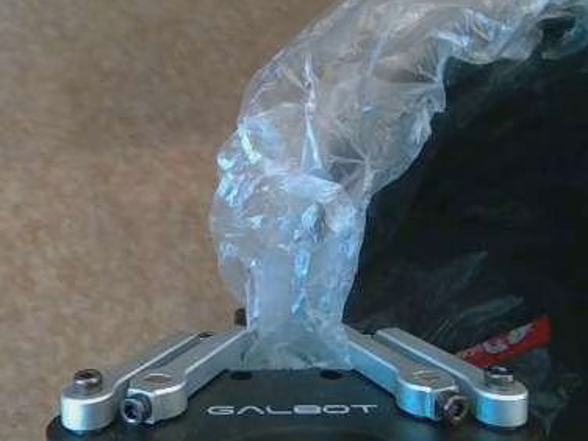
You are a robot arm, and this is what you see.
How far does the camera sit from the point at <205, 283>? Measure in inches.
19.1 in
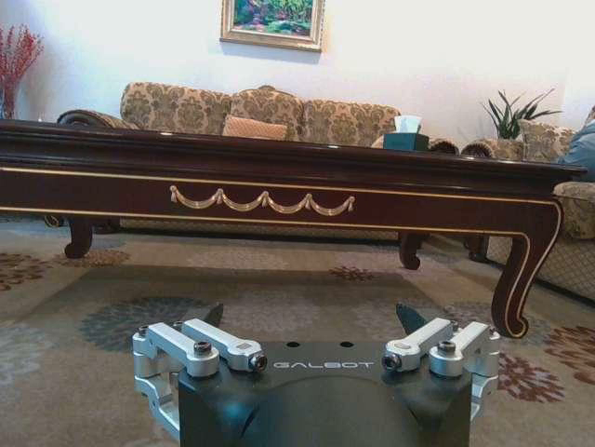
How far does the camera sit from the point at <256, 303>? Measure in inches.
47.6 in
